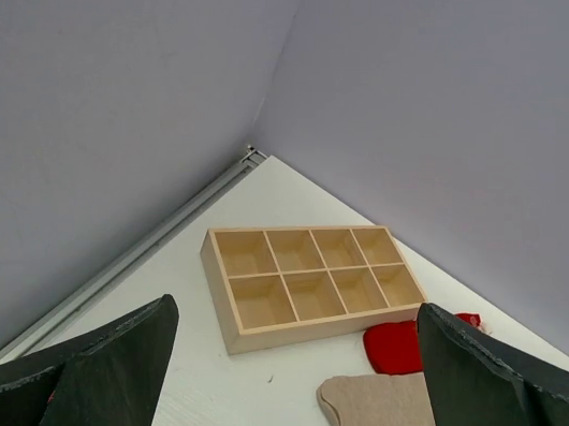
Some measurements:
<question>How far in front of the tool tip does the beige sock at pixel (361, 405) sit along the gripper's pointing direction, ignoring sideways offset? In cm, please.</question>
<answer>11.7 cm</answer>
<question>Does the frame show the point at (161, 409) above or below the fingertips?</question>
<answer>below</answer>
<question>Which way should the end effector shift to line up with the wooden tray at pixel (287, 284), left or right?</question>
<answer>left</answer>
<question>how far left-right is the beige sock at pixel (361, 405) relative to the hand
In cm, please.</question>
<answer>6.6 cm to the right</answer>
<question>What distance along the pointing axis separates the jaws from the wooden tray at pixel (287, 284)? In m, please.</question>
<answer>0.263 m</answer>
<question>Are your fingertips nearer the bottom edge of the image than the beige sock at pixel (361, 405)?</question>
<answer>no</answer>
